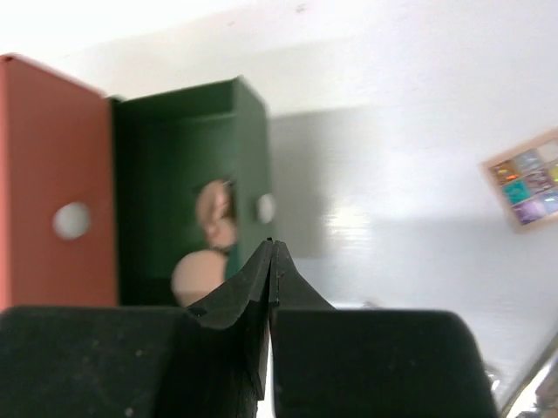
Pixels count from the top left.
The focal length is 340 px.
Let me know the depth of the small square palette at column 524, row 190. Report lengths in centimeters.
29.2 centimeters
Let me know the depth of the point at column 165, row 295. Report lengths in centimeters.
30.8 centimeters
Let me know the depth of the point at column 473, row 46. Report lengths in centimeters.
31.0 centimeters
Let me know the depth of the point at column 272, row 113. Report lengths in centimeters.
37.0 centimeters
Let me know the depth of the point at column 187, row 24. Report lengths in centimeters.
40.6 centimeters
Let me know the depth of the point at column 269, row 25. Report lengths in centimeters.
37.3 centimeters
